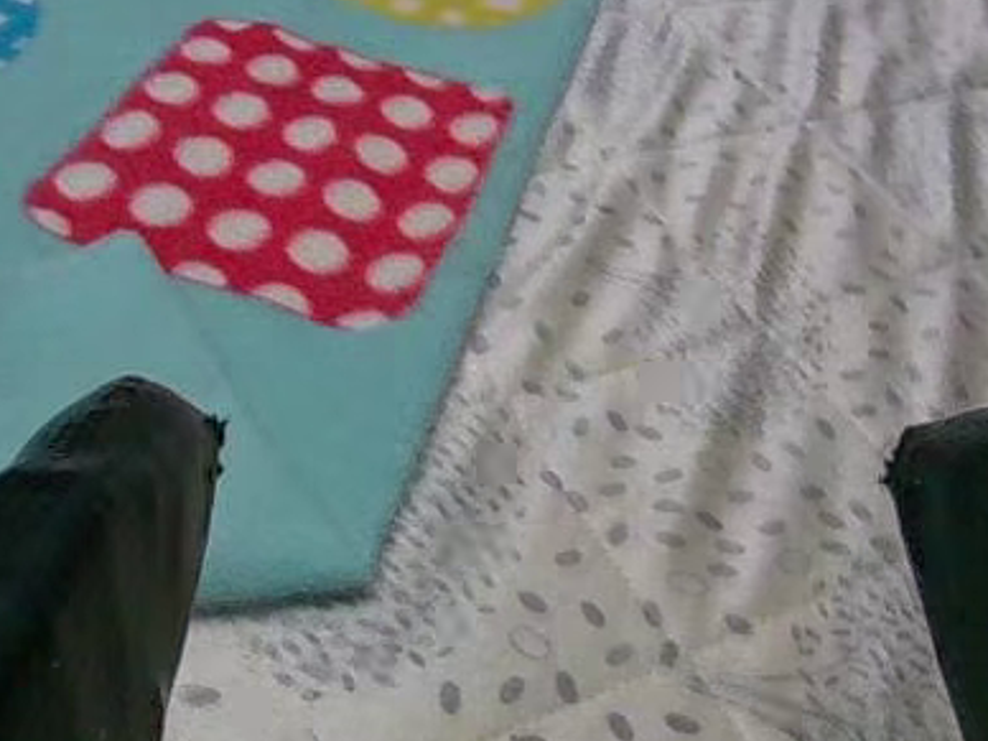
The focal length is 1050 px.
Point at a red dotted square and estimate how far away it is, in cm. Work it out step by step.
Location: (304, 174)
Edge pixels: (111, 110), (462, 225)
Apparent span = √((462 − 111)² + (225 − 110)²) = 369 px
Physical span ≈ 13.1 cm
Depth = focal length × physical span / apparent span = 1050 × 13.1 / 369 = 37.3 cm
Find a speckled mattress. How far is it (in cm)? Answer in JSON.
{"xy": [920, 141], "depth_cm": 44.3}
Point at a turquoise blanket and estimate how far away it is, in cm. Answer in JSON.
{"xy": [64, 90], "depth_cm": 37.0}
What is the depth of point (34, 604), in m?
0.064
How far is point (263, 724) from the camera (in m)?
0.236
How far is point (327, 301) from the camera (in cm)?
32.2
